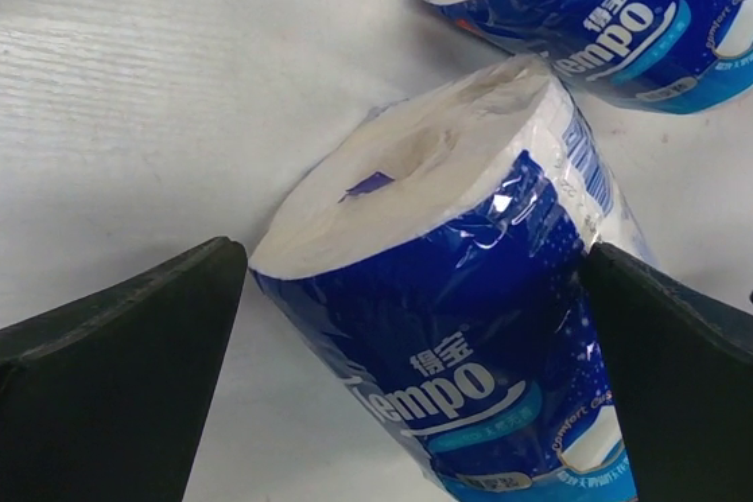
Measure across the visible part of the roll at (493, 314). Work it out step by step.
Real size ≈ 9.4 cm
Endpoints: (372, 417), (626, 202)
Apparent size = √((626 − 372)² + (417 − 202)²) = 333 px
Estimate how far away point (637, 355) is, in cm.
11.2
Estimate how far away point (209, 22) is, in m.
0.196
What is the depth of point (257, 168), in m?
0.208
